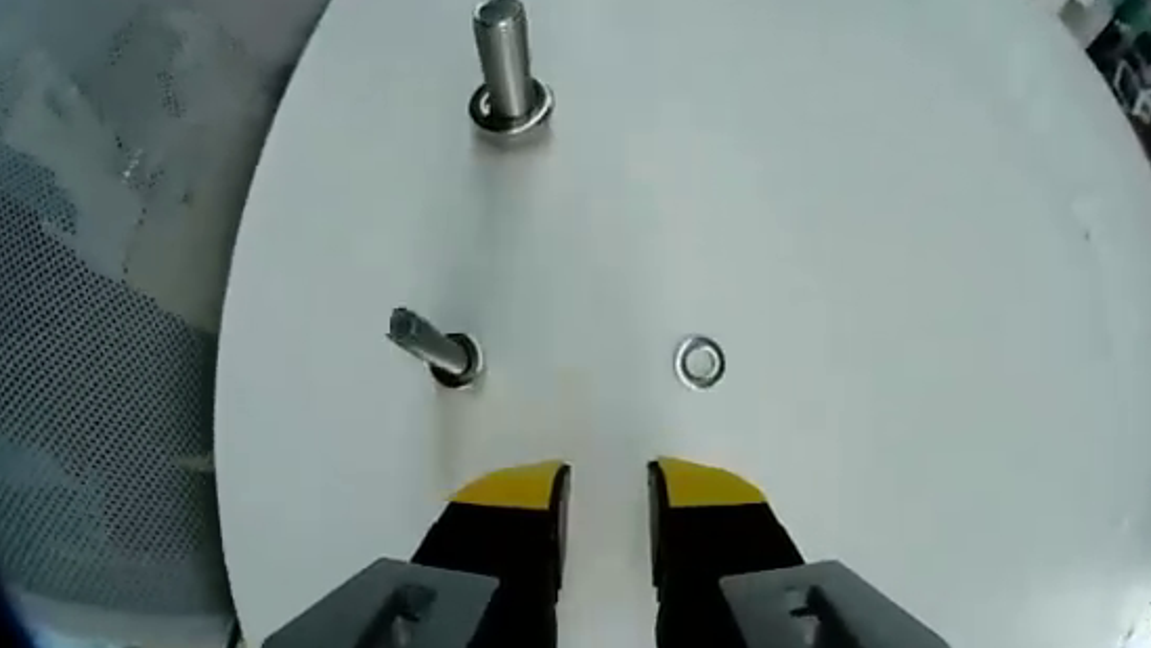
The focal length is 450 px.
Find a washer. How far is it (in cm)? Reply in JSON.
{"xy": [701, 365], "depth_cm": 16.1}
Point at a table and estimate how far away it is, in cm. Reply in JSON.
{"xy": [894, 141], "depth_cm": 20.5}
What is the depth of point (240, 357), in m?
0.16
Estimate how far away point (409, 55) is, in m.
0.23
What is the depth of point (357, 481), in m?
0.14
